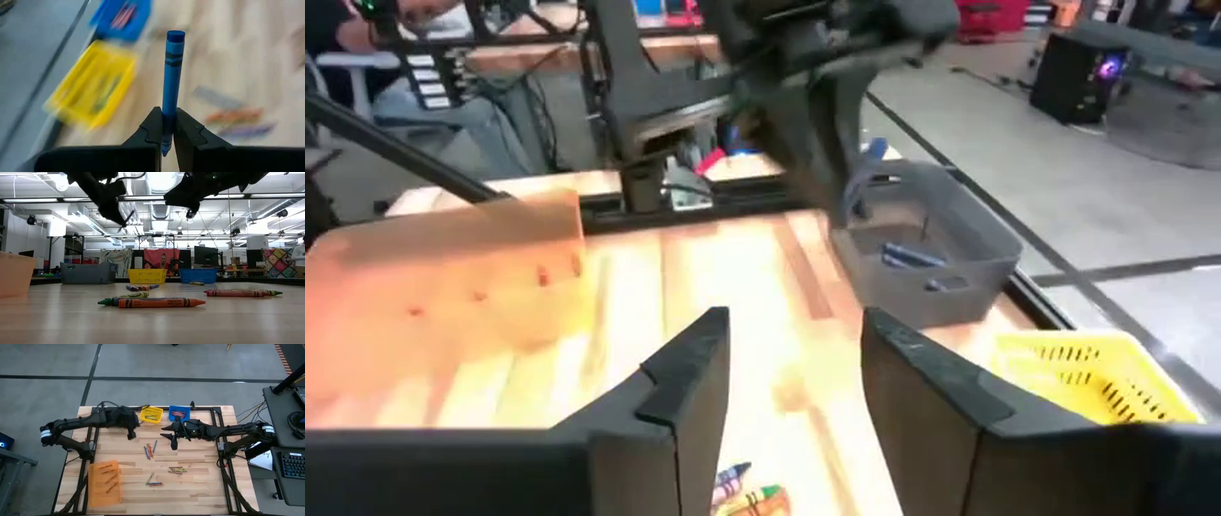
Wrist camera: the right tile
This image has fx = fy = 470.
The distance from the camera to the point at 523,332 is 424 mm.
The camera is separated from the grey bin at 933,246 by 554 mm.
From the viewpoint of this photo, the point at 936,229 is 566 mm away.
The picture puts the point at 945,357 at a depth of 80 mm.
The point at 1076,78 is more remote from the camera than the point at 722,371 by 2868 mm.
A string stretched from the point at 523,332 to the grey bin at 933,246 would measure 449 mm.
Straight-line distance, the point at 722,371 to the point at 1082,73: 3664 mm.
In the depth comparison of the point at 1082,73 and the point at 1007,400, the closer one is the point at 1007,400.
